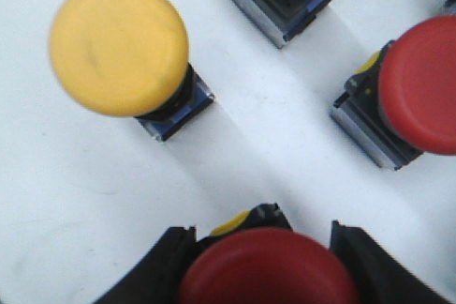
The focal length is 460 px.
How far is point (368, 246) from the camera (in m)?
0.110
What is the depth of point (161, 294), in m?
0.088
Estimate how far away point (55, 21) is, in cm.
12.8
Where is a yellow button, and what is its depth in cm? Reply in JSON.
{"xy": [120, 47], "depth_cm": 12.7}
